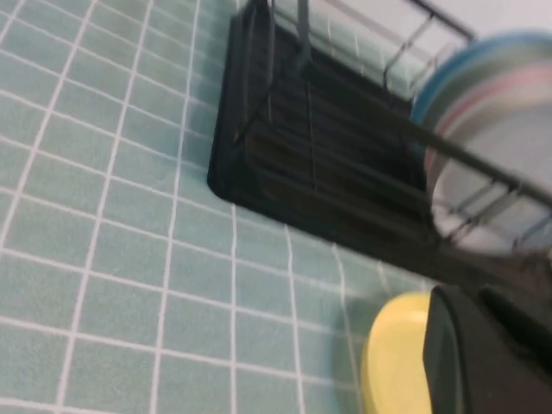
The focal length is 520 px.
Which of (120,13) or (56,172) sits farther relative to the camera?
(120,13)

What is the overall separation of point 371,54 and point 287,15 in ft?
0.461

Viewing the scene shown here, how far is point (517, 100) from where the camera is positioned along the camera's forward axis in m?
0.465

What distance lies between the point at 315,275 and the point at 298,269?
0.047ft

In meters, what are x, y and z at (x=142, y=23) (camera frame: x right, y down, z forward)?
(-0.124, -0.186, 0.513)

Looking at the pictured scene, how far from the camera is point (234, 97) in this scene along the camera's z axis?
0.464 m

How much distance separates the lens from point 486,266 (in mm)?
500

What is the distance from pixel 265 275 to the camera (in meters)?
0.385

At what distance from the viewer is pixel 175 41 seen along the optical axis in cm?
52.0

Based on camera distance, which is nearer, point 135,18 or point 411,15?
point 135,18

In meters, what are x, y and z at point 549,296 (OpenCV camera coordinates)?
(0.275, 0.081, 0.519)

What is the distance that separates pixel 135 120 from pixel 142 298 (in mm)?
163

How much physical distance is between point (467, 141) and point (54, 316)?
380 mm

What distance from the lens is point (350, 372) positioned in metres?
0.364

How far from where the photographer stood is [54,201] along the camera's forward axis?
13.53 inches

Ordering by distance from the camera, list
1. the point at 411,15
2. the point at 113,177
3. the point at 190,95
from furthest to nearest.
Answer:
the point at 411,15 → the point at 190,95 → the point at 113,177

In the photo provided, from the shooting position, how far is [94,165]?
0.376 meters

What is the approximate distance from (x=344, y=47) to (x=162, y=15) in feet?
0.831

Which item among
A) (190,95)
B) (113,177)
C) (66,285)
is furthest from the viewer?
(190,95)

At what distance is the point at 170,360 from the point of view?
31.3 cm

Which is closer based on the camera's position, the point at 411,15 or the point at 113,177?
the point at 113,177

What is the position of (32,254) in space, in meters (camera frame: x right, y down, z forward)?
(-0.142, 0.024, 0.315)

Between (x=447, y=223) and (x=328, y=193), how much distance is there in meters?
0.134
